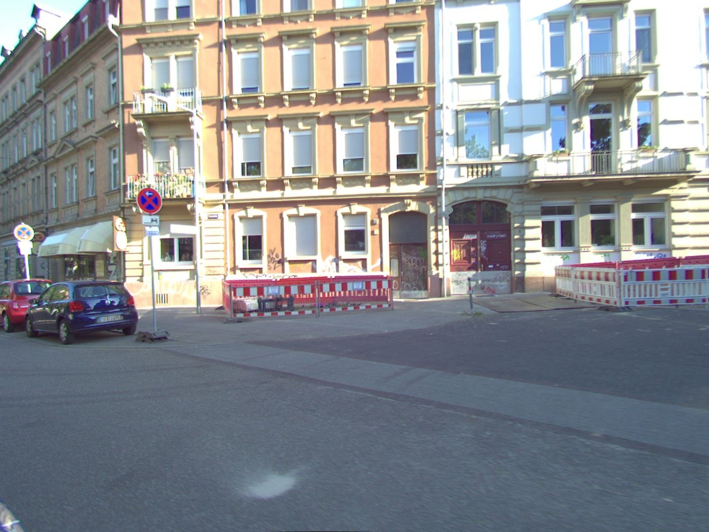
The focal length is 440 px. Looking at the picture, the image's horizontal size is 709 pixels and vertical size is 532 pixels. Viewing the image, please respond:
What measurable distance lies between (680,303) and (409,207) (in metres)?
9.29

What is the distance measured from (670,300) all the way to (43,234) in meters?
29.8

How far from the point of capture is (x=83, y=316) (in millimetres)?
9832

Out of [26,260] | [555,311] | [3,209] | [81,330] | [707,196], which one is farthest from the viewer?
[3,209]

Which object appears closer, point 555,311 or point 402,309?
point 555,311

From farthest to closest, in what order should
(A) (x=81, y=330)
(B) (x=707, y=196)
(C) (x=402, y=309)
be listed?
1. (B) (x=707, y=196)
2. (C) (x=402, y=309)
3. (A) (x=81, y=330)

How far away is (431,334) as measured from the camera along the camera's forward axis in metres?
9.75

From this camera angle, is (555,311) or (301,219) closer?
(555,311)

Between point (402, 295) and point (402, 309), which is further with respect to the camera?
point (402, 295)

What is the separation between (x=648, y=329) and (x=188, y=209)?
15.5 metres

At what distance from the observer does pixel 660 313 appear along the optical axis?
36.5 ft

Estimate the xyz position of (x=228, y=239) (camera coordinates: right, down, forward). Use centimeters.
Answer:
(-535, -108, 1843)

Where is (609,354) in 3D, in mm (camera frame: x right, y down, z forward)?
(3898, 1314, 7064)

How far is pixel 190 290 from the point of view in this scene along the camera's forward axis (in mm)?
18322

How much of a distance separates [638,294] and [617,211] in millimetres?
7251

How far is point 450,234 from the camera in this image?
60.4ft

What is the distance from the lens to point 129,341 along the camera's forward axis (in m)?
9.98

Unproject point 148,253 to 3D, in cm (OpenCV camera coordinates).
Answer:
(-889, -53, 1848)

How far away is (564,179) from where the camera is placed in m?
17.1

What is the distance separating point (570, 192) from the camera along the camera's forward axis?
58.7ft

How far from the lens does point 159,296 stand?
60.3 ft

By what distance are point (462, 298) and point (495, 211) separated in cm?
540

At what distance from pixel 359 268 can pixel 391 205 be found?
2.81m
